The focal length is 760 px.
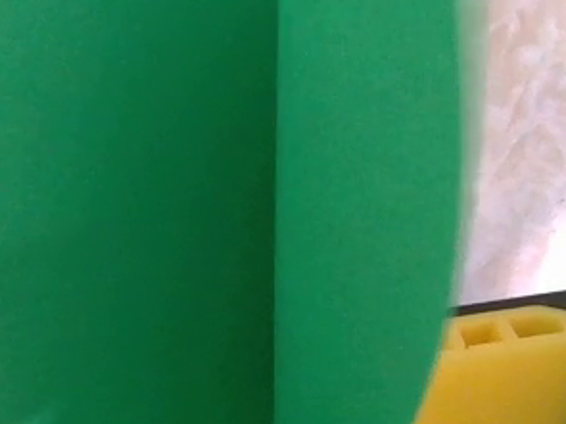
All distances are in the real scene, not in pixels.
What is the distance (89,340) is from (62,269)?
1.3cm

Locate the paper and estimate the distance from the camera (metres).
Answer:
[43,173], 0.098 metres

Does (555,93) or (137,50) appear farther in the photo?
(555,93)

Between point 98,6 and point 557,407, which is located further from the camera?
point 557,407

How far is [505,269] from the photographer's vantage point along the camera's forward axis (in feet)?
0.695

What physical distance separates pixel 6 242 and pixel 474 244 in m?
0.129

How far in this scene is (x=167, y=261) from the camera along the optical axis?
0.118m

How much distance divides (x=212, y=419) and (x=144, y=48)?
68mm

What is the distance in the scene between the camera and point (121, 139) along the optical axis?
10.6cm

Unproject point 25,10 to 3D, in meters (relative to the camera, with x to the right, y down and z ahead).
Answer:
(-0.031, -0.024, 0.091)

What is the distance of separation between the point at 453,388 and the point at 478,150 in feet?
0.210

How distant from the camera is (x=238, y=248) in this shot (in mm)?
129

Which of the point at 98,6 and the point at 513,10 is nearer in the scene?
the point at 98,6

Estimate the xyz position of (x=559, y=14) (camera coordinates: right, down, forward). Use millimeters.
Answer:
(70, -50, 196)

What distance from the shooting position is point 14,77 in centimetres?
9.2

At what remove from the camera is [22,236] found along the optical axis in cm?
9.8

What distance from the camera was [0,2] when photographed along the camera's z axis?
0.089 metres

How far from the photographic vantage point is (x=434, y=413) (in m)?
0.144
